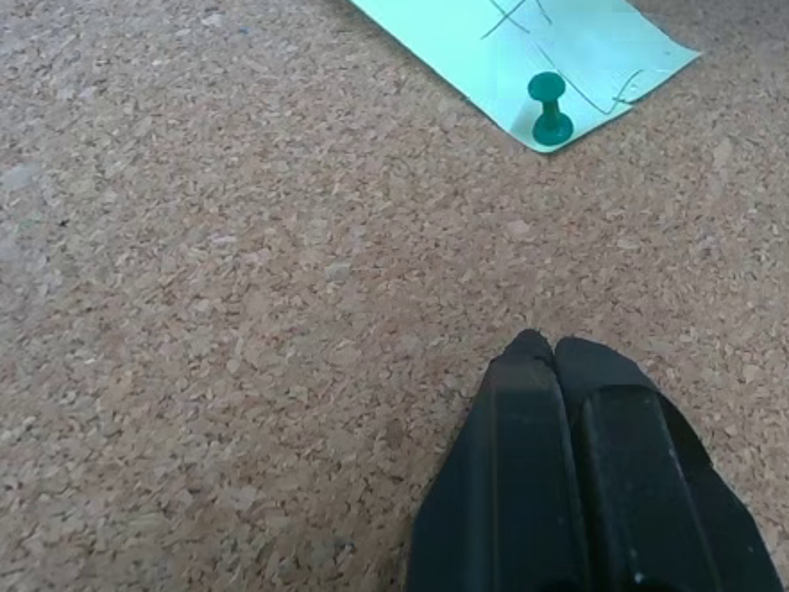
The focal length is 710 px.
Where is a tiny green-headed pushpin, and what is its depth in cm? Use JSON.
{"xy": [546, 84], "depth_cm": 12.5}
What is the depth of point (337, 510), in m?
0.092
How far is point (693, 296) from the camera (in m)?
0.117
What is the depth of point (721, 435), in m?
0.102
